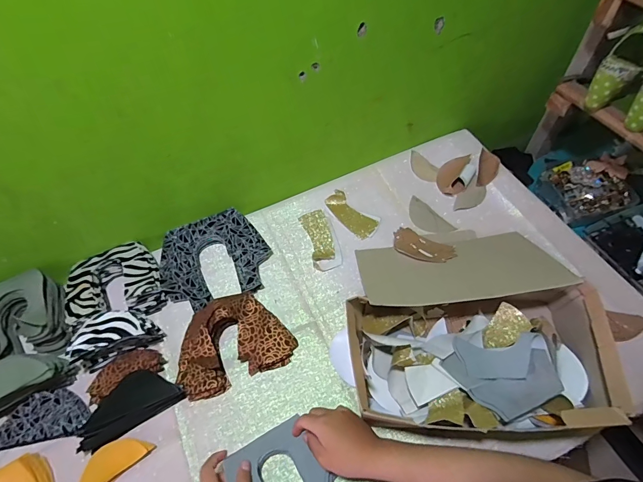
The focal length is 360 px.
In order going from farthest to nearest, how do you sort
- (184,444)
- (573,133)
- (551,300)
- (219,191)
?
(573,133) → (219,191) → (551,300) → (184,444)

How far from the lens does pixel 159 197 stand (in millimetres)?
663

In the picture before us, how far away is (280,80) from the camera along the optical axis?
56.8 centimetres

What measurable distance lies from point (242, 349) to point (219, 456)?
0.512ft

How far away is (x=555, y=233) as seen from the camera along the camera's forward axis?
0.68 metres

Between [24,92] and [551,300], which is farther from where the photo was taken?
[551,300]

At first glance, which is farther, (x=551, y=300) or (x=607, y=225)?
(x=607, y=225)

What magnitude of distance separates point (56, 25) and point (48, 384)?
0.52 m

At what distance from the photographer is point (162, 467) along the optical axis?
0.52m

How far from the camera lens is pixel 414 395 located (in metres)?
0.51

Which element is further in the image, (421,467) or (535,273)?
(535,273)

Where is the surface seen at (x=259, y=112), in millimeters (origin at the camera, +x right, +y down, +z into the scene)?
(-102, -211, 592)

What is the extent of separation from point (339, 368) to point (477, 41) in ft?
2.15

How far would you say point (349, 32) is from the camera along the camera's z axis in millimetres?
562

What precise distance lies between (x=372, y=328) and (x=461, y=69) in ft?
1.78

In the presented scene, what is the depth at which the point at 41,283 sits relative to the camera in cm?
63.0

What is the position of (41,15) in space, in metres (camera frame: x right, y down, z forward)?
(-0.307, -0.247, 0.393)

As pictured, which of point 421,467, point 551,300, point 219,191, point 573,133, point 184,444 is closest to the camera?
point 421,467

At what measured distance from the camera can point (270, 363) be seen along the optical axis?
0.57 metres

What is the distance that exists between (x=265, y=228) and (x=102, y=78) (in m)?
0.38

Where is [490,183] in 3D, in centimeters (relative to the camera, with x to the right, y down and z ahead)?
(35.5, -12.1, 75.5)

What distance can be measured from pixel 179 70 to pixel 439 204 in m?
0.53

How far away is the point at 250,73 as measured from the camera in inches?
21.16
